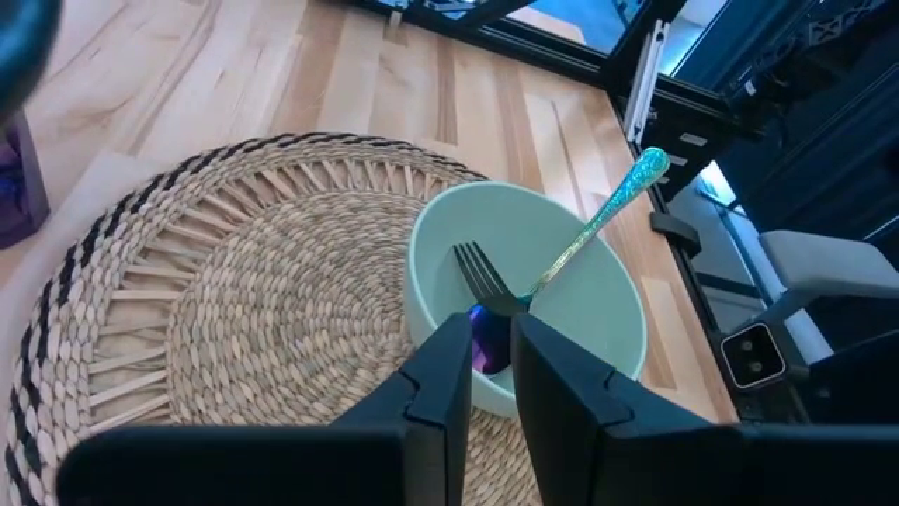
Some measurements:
Input: How much further along its pointing direction must the tool tip go to reach the level of the black fork at 471,267? In millimetres, please. A rough figure will do. Digits only.
Output: 193
Input: To get my fingers lined up with the glittery teal handle at 604,218, which way and how far do I move sideways? In millimetres, please. A rough figure will do. Digits only. Positive means right.
Output: 93
Input: Along the gripper's forward direction, how far do the fingertips have left to the glittery teal handle at 604,218? In millimetres, please. A rough figure will do. Digits only.
Output: 204
